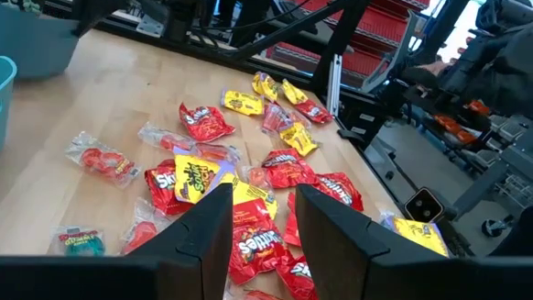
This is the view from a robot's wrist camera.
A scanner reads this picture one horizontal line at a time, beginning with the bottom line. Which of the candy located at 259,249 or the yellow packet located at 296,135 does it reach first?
The candy
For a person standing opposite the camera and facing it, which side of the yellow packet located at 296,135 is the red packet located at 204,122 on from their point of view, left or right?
Right
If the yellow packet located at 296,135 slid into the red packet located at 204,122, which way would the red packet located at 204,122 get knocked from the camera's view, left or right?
Left
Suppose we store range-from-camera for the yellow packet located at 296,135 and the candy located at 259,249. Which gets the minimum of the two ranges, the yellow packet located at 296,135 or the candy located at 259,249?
The candy
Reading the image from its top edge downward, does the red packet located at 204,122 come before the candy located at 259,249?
Yes
